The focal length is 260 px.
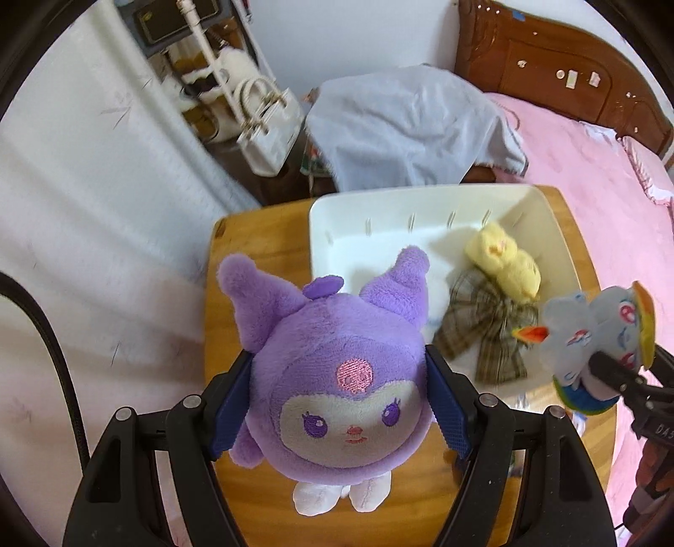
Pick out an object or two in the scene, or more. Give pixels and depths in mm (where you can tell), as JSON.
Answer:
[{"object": "yellow plush", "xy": [505, 261], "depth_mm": 248}, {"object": "white curtain", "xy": [84, 210]}, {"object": "pale blue cloth", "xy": [413, 122]}, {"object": "plaid bow", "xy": [484, 328], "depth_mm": 259}, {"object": "purple plush doll", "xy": [337, 378], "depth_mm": 82}, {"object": "wooden table", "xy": [261, 252]}]

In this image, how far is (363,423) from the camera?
83 mm

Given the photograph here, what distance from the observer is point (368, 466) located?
3.36 inches

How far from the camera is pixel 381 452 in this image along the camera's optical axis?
0.085 m

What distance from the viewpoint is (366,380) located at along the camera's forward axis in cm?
8.4

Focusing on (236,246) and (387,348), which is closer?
(387,348)

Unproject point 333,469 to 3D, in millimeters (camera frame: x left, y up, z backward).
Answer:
(1, -75, -83)

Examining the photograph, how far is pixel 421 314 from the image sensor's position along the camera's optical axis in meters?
0.109

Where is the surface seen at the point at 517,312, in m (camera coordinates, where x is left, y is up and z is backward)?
(-0.215, -0.036, -0.248)

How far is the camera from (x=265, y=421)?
8.7 centimetres

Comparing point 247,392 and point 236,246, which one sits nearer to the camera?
point 247,392

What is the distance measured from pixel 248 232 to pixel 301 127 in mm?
373

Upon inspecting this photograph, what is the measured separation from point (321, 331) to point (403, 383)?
0.119ft

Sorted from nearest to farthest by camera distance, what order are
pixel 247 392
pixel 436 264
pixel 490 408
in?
pixel 490 408 → pixel 247 392 → pixel 436 264

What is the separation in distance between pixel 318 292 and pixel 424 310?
0.158ft

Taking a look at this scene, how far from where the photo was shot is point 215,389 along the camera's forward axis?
0.256ft

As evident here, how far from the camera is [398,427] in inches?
3.43

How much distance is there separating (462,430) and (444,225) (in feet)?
0.989
